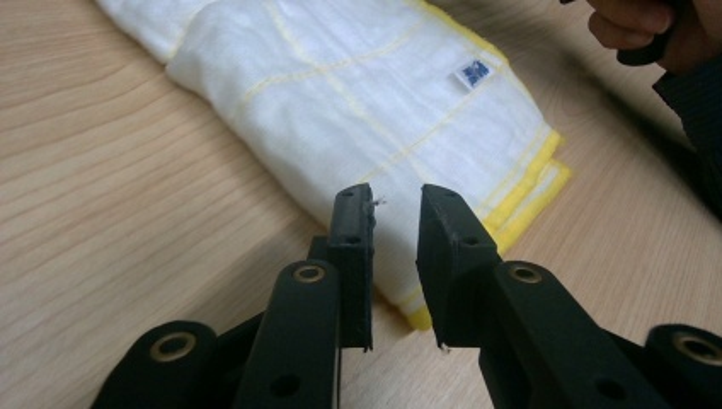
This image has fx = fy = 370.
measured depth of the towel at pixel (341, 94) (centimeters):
15
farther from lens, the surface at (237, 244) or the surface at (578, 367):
surface at (237, 244)
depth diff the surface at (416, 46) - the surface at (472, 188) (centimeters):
3
